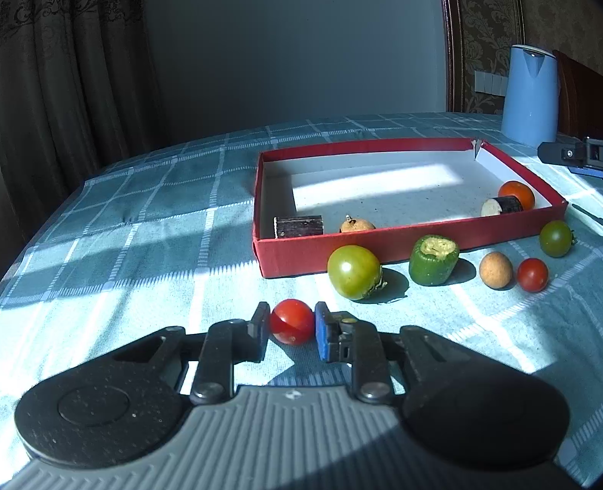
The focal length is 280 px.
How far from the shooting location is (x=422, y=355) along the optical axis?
0.243ft

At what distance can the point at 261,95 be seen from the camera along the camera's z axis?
104.8cm

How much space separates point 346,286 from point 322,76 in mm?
1082

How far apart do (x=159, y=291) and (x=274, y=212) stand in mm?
129

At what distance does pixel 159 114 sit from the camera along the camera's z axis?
106.4cm

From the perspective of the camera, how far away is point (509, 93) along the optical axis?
17.53 inches

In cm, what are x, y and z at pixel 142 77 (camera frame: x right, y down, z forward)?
(-68.0, -72.1, 92.5)

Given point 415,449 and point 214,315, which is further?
point 214,315

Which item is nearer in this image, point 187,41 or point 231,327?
point 231,327

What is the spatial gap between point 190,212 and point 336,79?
97.6 centimetres

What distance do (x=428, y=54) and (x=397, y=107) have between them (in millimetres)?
279

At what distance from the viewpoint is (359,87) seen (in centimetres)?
100.3

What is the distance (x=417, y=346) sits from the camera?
80 millimetres

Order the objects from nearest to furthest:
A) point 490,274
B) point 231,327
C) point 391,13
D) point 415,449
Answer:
point 415,449 → point 231,327 → point 490,274 → point 391,13

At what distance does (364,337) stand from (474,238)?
164 millimetres

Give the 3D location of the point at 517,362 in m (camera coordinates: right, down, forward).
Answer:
(0.124, 0.067, 0.117)

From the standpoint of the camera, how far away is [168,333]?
0.286ft

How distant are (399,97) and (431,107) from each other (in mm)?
148

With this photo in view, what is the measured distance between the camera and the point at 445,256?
0.167 meters

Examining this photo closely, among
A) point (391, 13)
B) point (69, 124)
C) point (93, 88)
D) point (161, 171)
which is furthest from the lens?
point (391, 13)

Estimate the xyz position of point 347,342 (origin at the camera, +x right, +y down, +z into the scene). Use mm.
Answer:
(17, 35, 98)

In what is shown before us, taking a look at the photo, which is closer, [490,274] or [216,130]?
[490,274]

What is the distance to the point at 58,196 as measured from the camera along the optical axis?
58.7 centimetres
